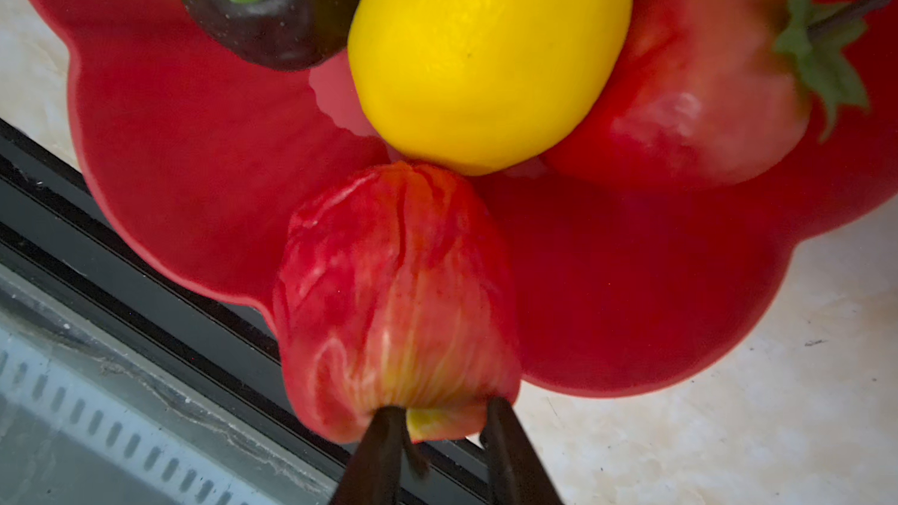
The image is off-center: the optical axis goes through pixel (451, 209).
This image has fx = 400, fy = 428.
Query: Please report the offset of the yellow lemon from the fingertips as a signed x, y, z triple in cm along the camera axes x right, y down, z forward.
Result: (1.0, -8.7, -1.0)
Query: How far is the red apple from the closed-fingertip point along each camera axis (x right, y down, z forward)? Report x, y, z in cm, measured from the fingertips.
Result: (-1.0, -3.2, -1.5)
